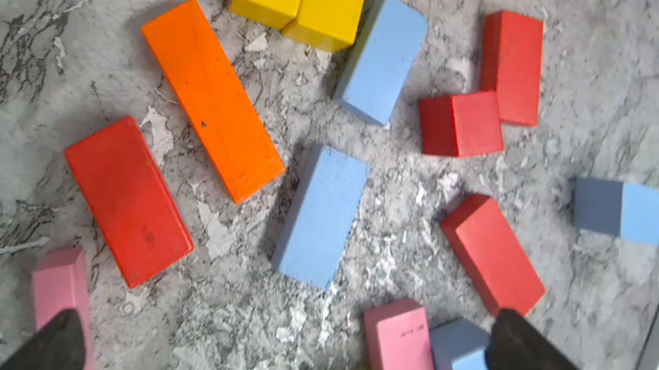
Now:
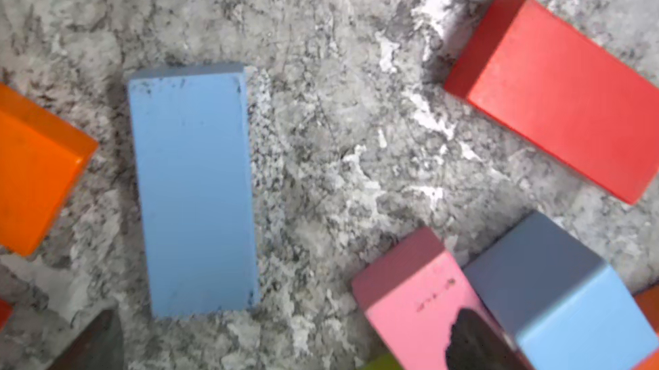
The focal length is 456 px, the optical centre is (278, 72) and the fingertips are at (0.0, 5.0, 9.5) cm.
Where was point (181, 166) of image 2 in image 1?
[328, 198]
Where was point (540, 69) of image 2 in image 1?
[489, 233]
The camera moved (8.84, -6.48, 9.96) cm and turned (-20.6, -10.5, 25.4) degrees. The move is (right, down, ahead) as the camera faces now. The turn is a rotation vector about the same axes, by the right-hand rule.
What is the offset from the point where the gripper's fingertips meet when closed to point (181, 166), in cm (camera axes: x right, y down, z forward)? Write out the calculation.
Match in image 1: (328, 198)
Lens distortion: small
With the camera's turn undone = (328, 198) rotated by (20.6, 10.5, -25.4) degrees = (426, -16)
Shift in x = 426 − 181 = 245 px
Pixels from centre = 426 − 278 = 148 px
Depth = (focal length × move right − pixels from centre × move ahead) / shift = (456 × 8.84 − 148 × 9.96) / 245 = (4031.04 − 1474.08) / 245 = 2556.96 / 245 = 10.4 cm
Right of the camera = (x − centre x) × depth / focal length = (181 − 278) × 10.4 / 456 = -2.2 cm
Down from the camera = (y − centre y) × depth / focal length = (166 − 72) × 10.4 / 456 = 2.1 cm
From the fingertips = (right, down, depth) − fingertips = (-2.2, 2.1, 10.4) − (0.0, 5.0, 9.5) = (-2.2, -2.9, 0.9) cm
If I closed now, would that point be between the fingertips? no
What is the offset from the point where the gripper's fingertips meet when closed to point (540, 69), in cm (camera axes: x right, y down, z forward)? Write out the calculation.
Match in image 1: (489, 233)
Lens distortion: small, but non-square pixels can throw off triangulation
Depth ≈ 11.4 cm
Right of the camera = (x − centre x) × depth / focal length = (540 − 278) × 11.4 / 456 = 6.6 cm
Down from the camera = (y − centre y) × depth / focal length = (69 − 72) × 11.4 / 456 = -0.1 cm
From the fingertips = (right, down, depth) − fingertips = (6.6, -0.1, 11.4) − (0.0, 5.0, 9.5) = (6.6, -5.1, 1.9) cm
If I closed now, would that point be between the fingertips? no
